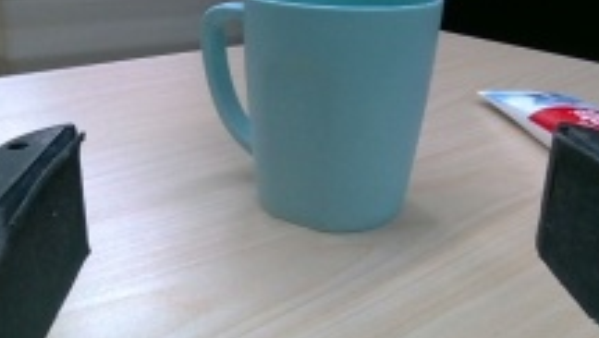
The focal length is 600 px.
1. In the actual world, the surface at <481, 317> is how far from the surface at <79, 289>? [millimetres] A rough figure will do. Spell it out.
one hundred forty-seven millimetres
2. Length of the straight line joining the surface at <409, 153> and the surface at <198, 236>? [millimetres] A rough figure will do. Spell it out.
one hundred millimetres
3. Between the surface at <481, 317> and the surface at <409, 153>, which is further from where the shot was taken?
the surface at <409, 153>
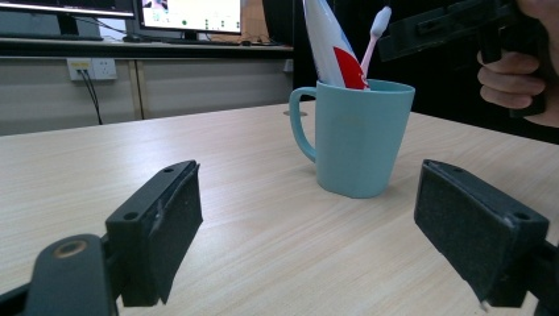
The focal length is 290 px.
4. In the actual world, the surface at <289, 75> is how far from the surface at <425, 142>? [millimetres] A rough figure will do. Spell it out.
one thousand five hundred thirty-eight millimetres
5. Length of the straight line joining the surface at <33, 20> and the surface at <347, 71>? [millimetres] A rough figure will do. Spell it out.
one thousand eight hundred twenty-five millimetres
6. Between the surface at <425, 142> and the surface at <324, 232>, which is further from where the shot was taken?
the surface at <425, 142>
